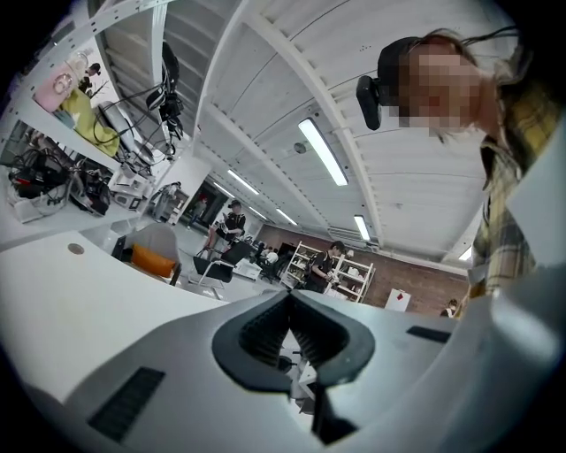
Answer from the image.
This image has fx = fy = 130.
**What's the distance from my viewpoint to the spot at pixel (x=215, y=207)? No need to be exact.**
Around 5.0 metres.

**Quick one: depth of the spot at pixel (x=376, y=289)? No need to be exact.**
Around 3.5 metres.

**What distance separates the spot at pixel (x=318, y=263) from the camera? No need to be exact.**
Around 2.1 metres.

